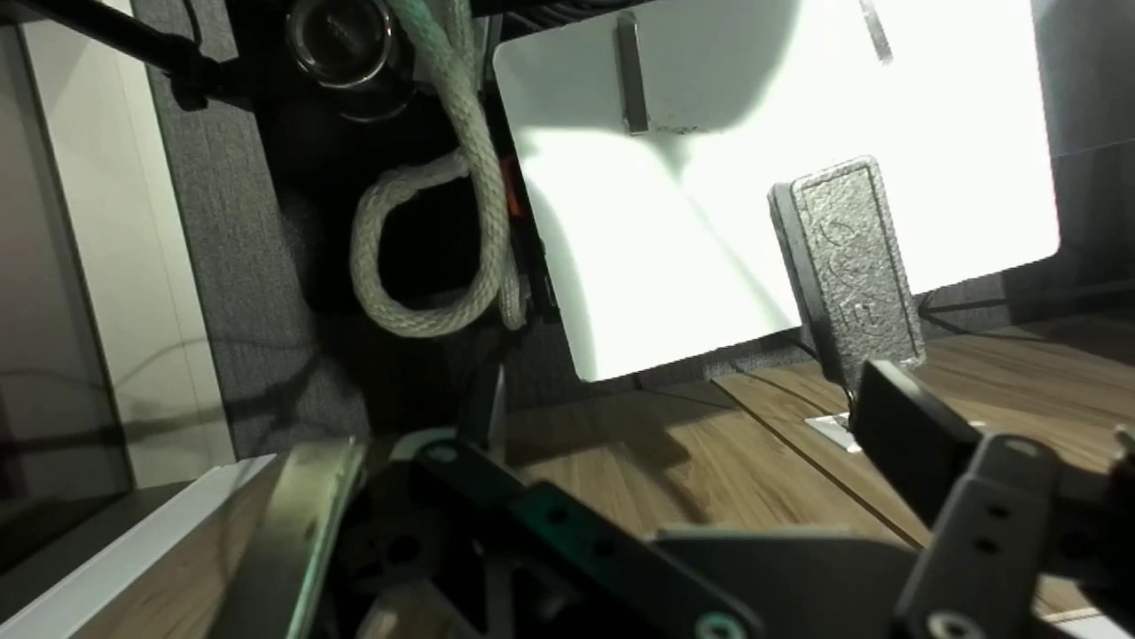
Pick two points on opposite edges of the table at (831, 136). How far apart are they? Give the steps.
Real span: about 29.8 cm
Edge pixels: (534, 216), (1038, 81)
Apparent span = sqrt((1038 - 534)^2 + (216 - 81)^2) = 522 px
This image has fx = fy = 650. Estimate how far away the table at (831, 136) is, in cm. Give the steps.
Depth = focal length * real span / apparent span = 650 * 29.8 / 522 = 37.1 cm
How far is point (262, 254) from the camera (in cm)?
130.7
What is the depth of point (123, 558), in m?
0.960
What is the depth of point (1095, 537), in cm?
11.1
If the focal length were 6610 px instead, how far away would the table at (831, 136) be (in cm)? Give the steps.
Depth = focal length * real span / apparent span = 6610 * 29.8 / 522 = 377.4 cm
